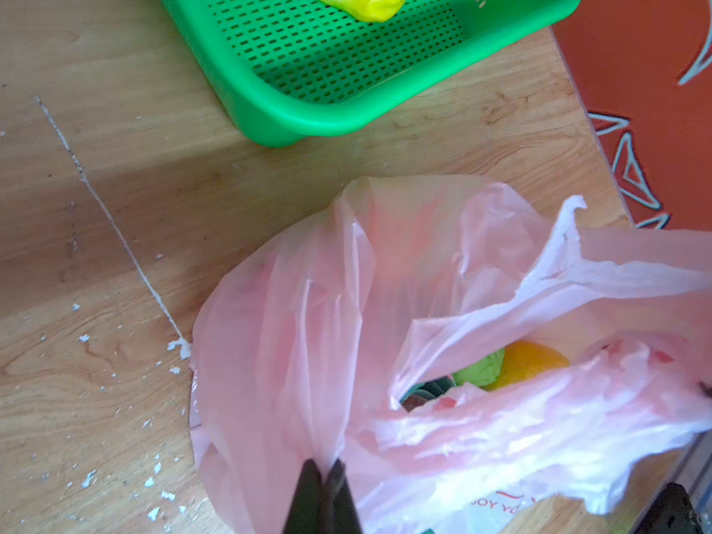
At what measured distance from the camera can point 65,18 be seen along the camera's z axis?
0.732ft

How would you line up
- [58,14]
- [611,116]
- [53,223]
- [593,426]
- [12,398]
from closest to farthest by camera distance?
[593,426], [12,398], [53,223], [58,14], [611,116]

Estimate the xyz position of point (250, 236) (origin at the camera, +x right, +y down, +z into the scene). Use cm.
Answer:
(-7.9, -2.1, 25.8)

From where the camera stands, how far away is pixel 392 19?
1.169 ft

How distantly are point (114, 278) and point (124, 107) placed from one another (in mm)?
111

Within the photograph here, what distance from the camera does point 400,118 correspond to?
0.347 metres

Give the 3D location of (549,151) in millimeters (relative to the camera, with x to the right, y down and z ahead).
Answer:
(224, -127, 449)

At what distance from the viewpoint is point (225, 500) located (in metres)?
0.210

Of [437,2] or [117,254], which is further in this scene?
[437,2]

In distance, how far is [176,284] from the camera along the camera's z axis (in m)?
0.228

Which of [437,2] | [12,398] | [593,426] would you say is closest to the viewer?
[593,426]

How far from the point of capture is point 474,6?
405mm

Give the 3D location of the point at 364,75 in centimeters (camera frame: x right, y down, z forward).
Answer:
(0.6, -16.1, 32.8)

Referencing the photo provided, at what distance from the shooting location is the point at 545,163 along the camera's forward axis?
0.440 m

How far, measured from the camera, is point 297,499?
0.076 meters

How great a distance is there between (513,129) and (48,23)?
42.9 centimetres

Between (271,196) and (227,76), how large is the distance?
10.8 cm

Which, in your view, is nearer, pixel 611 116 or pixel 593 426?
pixel 593 426

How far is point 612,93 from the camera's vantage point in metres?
0.546

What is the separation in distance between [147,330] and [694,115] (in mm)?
652

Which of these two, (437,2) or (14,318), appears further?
(437,2)

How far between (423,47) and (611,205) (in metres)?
0.309

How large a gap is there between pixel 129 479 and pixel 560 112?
55.7 centimetres
